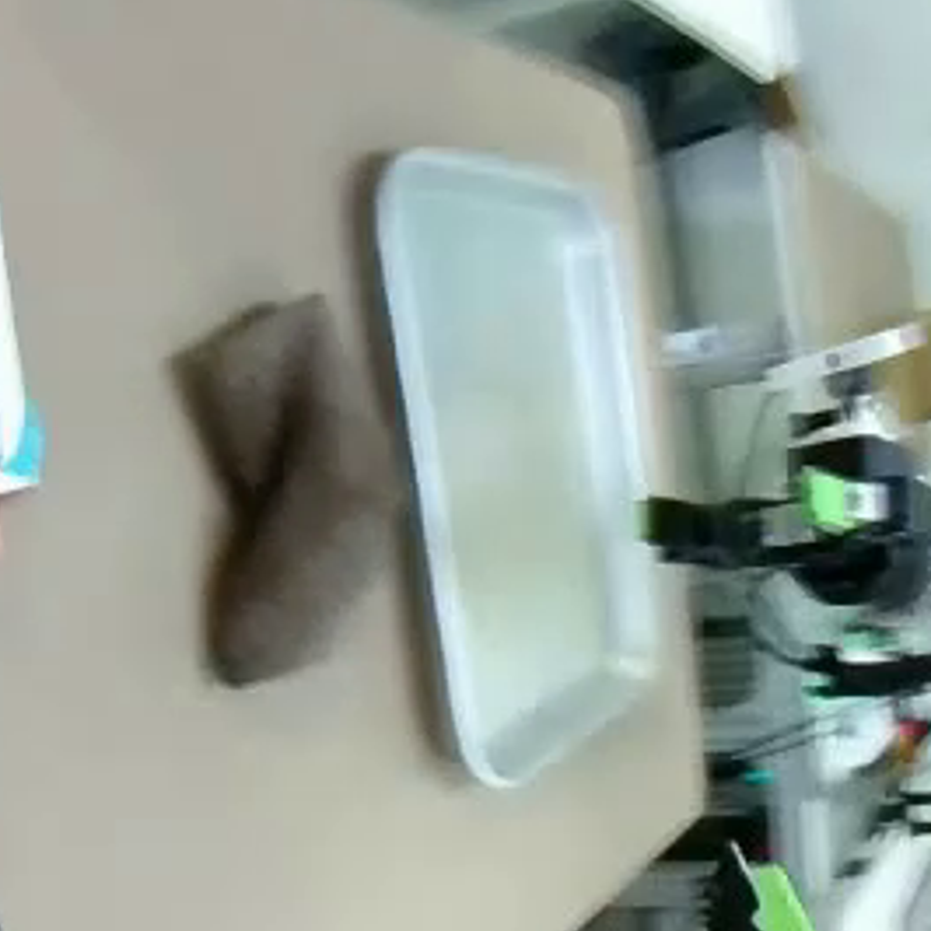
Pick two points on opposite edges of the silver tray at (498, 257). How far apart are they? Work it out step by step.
Physical span ≈ 37.3 cm
Edges: (486, 158), (573, 751)
Span in pixels = √((573 − 486)² + (751 − 158)²) = 599 px
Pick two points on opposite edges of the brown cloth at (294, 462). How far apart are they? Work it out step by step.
Physical span ≈ 16.0 cm
Edges: (279, 306), (315, 661)
Span in pixels = √((315 − 279)² + (661 − 306)²) = 357 px
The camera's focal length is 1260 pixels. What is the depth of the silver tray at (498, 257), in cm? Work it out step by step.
Distance from the camera = focal length × physical span / span in pixels = 1260 × 37.3 / 599 = 78.5 cm
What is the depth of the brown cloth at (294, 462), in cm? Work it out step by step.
Distance from the camera = focal length × physical span / span in pixels = 1260 × 16.0 / 357 = 56.5 cm
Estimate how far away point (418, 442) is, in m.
0.672
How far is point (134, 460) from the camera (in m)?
0.515
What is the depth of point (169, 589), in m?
0.529
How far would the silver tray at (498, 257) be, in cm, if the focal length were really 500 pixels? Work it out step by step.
Distance from the camera = focal length × physical span / span in pixels = 500 × 37.3 / 599 = 31.1 cm
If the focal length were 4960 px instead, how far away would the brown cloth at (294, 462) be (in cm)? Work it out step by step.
Distance from the camera = focal length × physical span / span in pixels = 4960 × 16.0 / 357 = 222.3 cm
